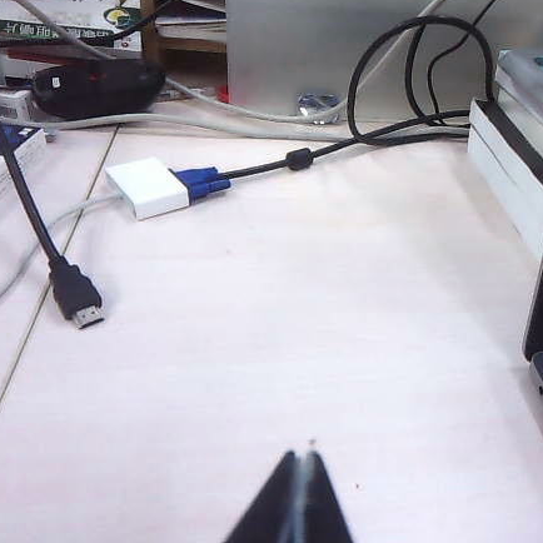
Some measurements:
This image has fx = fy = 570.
<question>does the blue connector at (202, 183) fall within 78 centimetres of gripper tips
(yes/no)</question>
<answer>Yes.</answer>
